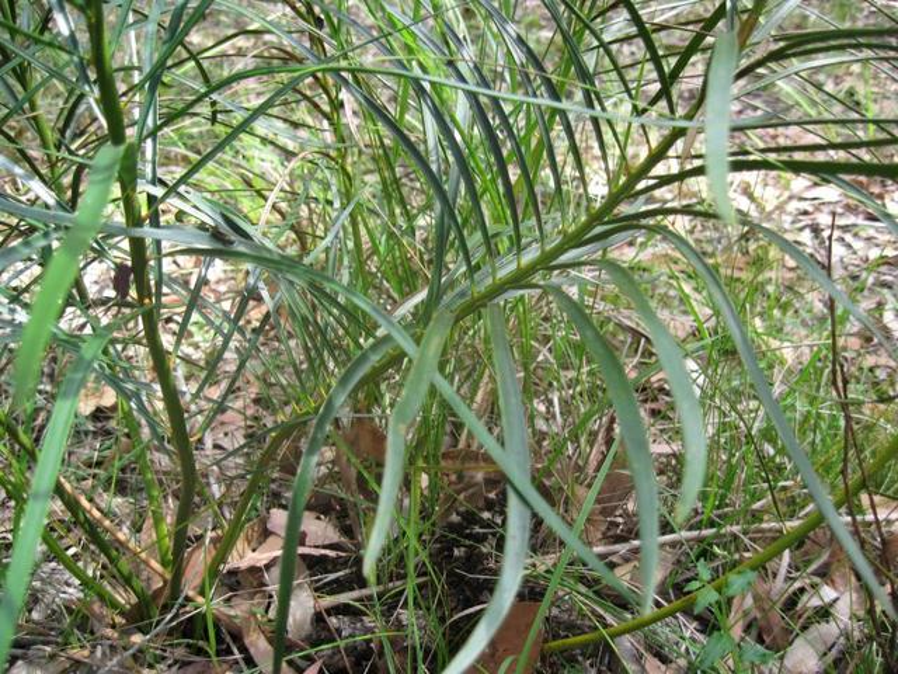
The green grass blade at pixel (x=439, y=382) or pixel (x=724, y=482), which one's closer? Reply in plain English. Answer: The green grass blade at pixel (x=439, y=382) is in front.
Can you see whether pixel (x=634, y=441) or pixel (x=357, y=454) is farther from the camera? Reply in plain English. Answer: Farther: pixel (x=357, y=454)
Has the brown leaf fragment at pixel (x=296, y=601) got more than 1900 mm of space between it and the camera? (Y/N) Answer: N
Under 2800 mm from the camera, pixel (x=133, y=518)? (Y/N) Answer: Y
